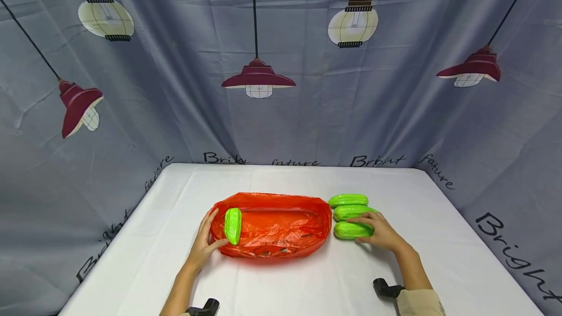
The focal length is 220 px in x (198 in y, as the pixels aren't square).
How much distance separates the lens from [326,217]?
56.1 cm

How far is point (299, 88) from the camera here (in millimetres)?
625

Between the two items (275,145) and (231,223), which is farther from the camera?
(275,145)

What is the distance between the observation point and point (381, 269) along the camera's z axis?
536mm

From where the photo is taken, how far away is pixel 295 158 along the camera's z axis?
83.7 cm

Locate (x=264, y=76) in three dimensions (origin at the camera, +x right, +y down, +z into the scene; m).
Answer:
(-0.044, -0.247, 0.590)

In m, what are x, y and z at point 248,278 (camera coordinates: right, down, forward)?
(-0.076, 0.312, 0.516)

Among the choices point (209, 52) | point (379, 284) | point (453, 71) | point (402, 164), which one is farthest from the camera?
point (402, 164)

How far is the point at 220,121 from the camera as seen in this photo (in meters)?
0.705

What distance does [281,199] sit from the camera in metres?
0.613

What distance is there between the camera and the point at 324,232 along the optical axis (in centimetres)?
53.9

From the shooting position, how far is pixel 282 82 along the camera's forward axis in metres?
0.604

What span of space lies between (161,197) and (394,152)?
0.833 meters

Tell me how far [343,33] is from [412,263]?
0.597 metres

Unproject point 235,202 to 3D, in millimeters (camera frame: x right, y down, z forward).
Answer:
(-130, 142, 625)

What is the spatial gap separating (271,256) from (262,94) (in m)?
0.473

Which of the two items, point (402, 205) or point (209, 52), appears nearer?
point (209, 52)

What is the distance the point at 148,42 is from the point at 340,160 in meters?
0.716

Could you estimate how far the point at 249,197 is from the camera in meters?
0.621

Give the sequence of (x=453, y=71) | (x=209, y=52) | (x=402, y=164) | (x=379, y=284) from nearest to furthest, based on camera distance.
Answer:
(x=379, y=284), (x=209, y=52), (x=453, y=71), (x=402, y=164)

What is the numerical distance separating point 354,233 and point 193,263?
1.307 feet

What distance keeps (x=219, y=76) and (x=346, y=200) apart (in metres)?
0.536

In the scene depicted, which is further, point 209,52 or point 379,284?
point 209,52
